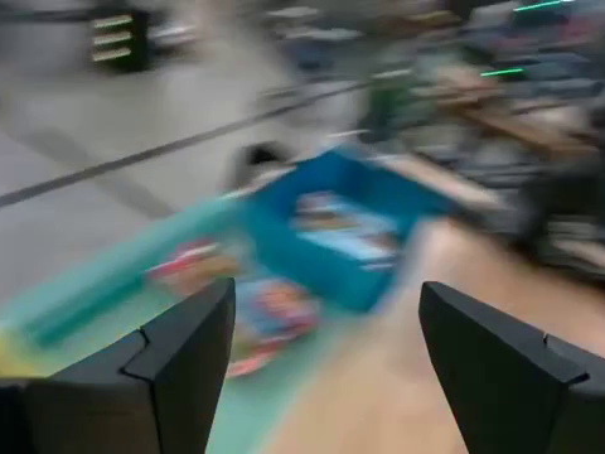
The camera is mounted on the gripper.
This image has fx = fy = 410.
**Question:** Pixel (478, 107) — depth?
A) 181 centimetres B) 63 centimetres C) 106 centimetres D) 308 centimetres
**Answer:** A) 181 centimetres

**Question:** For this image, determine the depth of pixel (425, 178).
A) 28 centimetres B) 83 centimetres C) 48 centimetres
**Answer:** B) 83 centimetres

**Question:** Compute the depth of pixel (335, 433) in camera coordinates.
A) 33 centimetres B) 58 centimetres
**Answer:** A) 33 centimetres

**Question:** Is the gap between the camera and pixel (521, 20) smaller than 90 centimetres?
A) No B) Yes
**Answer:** A) No

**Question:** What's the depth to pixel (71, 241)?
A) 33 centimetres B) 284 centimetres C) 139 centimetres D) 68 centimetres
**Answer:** C) 139 centimetres

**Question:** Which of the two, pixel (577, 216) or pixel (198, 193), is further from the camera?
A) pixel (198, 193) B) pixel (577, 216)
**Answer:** A) pixel (198, 193)

